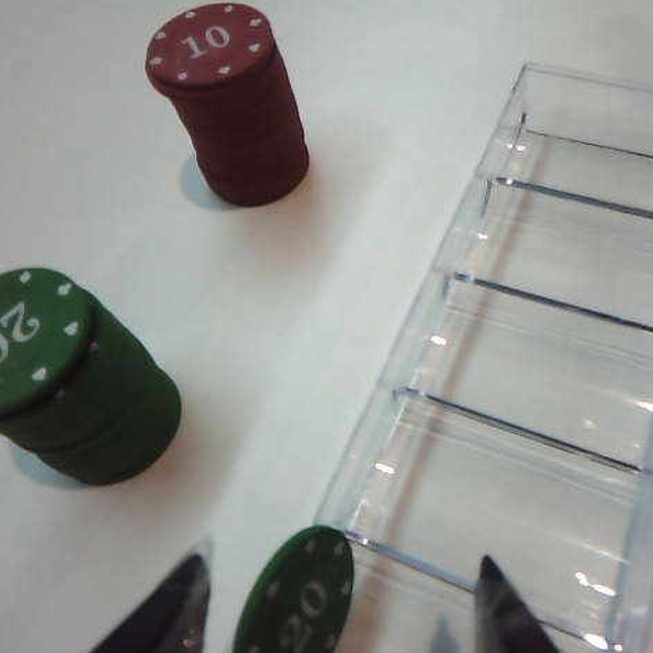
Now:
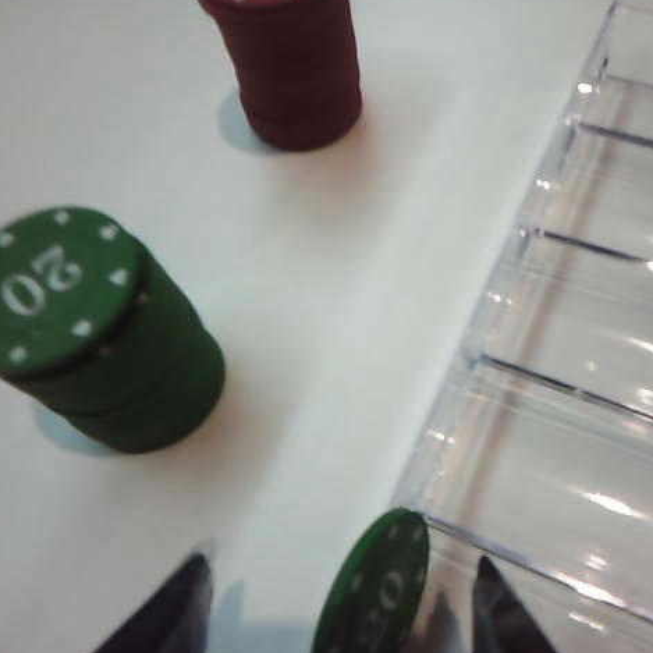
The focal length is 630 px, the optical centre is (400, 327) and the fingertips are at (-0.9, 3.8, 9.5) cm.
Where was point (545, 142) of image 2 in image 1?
[460, 195]
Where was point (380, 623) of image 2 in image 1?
[303, 628]
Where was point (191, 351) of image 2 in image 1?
[145, 391]
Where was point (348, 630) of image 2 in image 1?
[268, 632]
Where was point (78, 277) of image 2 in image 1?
[37, 329]
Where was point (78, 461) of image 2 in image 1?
[50, 494]
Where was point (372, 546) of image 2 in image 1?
[288, 558]
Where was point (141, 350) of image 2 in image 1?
[94, 391]
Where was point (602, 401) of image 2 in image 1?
[513, 428]
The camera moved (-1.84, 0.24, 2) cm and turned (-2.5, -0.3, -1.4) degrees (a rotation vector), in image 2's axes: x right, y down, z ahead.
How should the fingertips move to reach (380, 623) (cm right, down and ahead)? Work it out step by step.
Match in image 1: (303, 628)
Lens distortion: small
With the camera's turn undone = (303, 628) rotated by (2.5, 0.3, 1.4) degrees = (301, 592)
Parallax in x = 301 - 380 = -79 px
Pixels from centre = 301 - 400 = -99 px
Depth = (focal length * move right - pixels from centre * move ahead) / parallax = (630 * (-1.84) - (-99) * 2) / (-79) = (-1159.2 - (-198)) / (-79) = -961.2 / (-79) = 12.2 cm
Right of the camera = (x - centre x) * depth / focal length = (380 - 400) * 12.2 / 630 = -0.4 cm
Down from the camera = (y - centre y) * depth / focal length = (623 - 327) * 12.2 / 630 = 5.7 cm
From the fingertips = (right, down, depth) - fingertips = (-0.4, 5.7, 12.2) - (-0.9, 3.8, 9.5) = (0.5, 1.9, 2.7) cm
If I closed now, would that point be between the fingertips? no
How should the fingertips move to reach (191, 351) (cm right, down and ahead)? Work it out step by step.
Match in image 1: (145, 391)
Lens distortion: small
With the camera's turn undone = (145, 391) rotated by (2.5, 0.3, 1.4) degrees = (149, 357)
Parallax in x = 149 - 191 = -42 px
Pixels from centre = 149 - 400 = -251 px
Depth = (focal length * move right - pixels from centre * move ahead) / parallax = (630 * (-1.84) - (-251) * 2) / (-42) = (-1159.2 - (-502)) / (-42) = -657.2 / (-42) = 15.6 cm
Right of the camera = (x - centre x) * depth / focal length = (191 - 400) * 15.6 / 630 = -5.2 cm
Down from the camera = (y - centre y) * depth / focal length = (351 - 327) * 15.6 / 630 = 0.6 cm
From the fingertips = (right, down, depth) - fingertips = (-5.2, 0.6, 15.6) - (-0.9, 3.8, 9.5) = (-4.3, -3.2, 6.1) cm
If I closed now, would that point be between the fingertips? no
